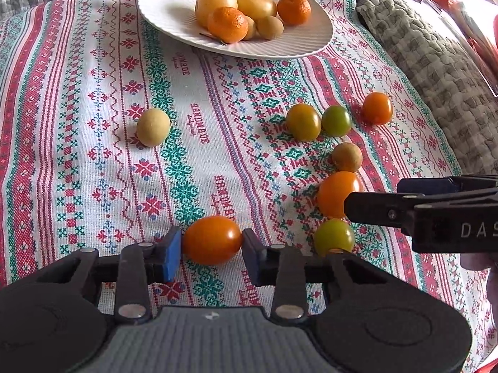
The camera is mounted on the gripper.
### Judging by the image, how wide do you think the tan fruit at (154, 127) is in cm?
2.5 cm

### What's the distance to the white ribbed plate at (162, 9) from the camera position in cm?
23.5 cm

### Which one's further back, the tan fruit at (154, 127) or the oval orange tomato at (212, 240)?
the tan fruit

